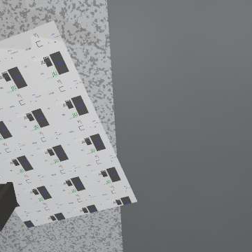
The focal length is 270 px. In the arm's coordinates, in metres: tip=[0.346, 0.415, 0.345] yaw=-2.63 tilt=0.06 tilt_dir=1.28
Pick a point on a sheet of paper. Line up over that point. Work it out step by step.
Sheet of paper: pixel (31, 125)
Where the gripper would land: (148, 56)
Gap right in the picture ~ -0.164 m
Gap up in the picture ~ -0.105 m
Picture right, in the arm's axes = (cos(yaw), sin(yaw)) = (cos(-2.63), sin(-2.63)) = (-0.872, -0.490)
Picture up, in the arm's axes = (-sin(yaw), cos(yaw)) = (0.490, -0.872)
Move = gap right * picture right + gap up * picture up = -0.164 * (-0.872, -0.490) + (-0.105) * (0.490, -0.872) = (0.092, 0.172) m
Target = tip + move = (0.346, 0.415) + (0.092, 0.172) = (0.438, 0.587) m
Length of the move = sqrt(0.092**2 + 0.172**2) = 0.195 m
Lined up already (within 0.02 m)? 0.195 >= 0.02, so no
